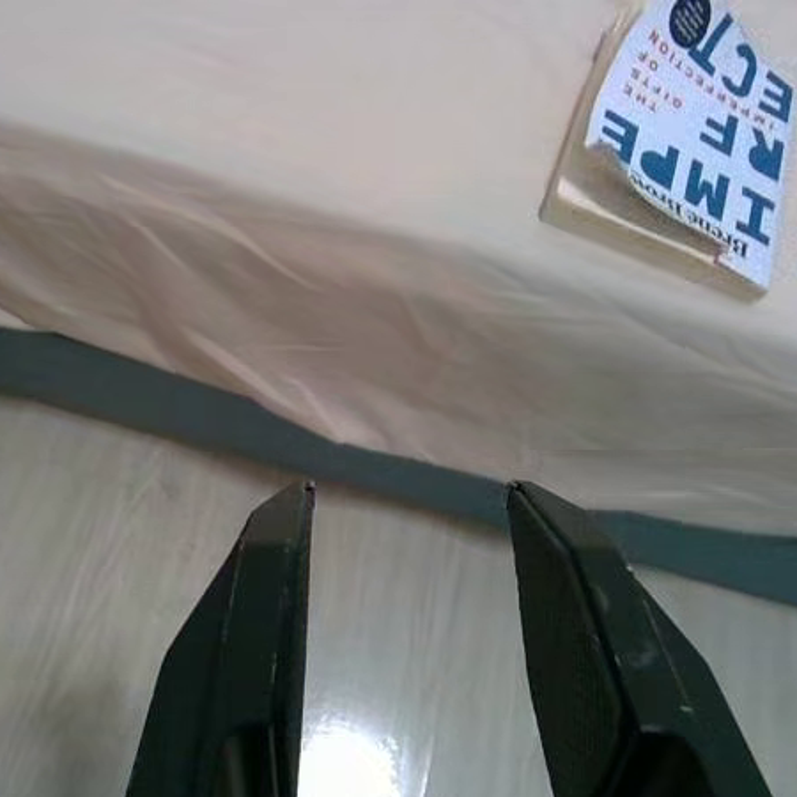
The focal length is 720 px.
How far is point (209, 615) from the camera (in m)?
0.079
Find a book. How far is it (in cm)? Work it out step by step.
Location: (686, 133)
Endpoints: (581, 92), (787, 172)
Size in the image = √((787 - 581)² + (172 - 92)²) = 221 px
Physical size ≈ 14.8 cm
Distance = focal length · physical size / size in the image = 720 · 14.8 / 221 = 48.2 cm
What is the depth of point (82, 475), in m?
0.769
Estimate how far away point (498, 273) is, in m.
0.450
